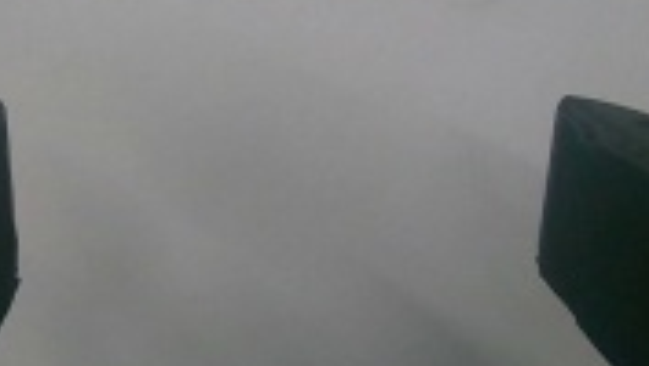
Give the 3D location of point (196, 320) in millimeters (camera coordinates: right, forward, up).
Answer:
(-21, 128, -22)

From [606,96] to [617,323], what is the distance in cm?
7.0

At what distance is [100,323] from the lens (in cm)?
12.7

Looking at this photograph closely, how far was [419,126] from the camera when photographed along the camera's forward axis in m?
0.146

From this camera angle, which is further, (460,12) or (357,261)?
(460,12)

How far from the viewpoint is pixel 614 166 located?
0.290 feet

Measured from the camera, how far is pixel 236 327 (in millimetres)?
128

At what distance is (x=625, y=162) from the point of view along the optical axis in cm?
8.7

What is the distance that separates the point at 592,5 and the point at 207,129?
0.079 metres

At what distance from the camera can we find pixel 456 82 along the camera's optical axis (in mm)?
151

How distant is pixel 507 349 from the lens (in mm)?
128

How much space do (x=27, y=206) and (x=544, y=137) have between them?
0.300 ft

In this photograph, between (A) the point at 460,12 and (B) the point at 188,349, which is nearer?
(B) the point at 188,349

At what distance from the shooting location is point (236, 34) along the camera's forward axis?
0.154m

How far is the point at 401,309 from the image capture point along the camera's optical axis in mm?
130

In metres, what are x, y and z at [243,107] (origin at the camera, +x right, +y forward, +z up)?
(-0.015, 0.146, 0.014)

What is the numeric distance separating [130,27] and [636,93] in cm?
9.5

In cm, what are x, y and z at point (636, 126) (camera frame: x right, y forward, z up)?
(3.4, 9.3, 0.7)

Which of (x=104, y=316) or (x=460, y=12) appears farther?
(x=460, y=12)
